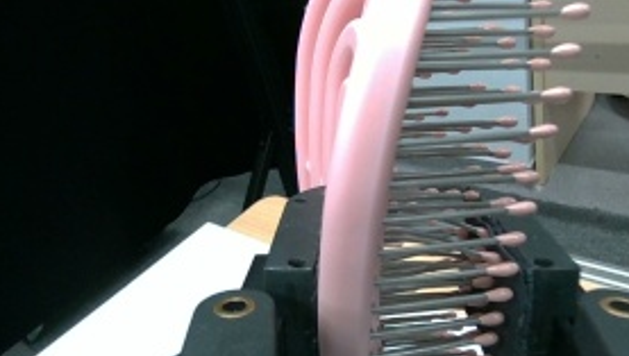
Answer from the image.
3D distance between the spot at 530,338 and the pink hairbrush near 378,187 (metres): 0.04
farther item, the spot at 246,10 vs the pink hairbrush near 378,187: spot at 246,10
the spot at 514,112 depth estimate (metres): 1.36
the spot at 98,32 range from camera (metres): 1.32
farther from lens, the spot at 614,116 or the spot at 507,250: spot at 614,116
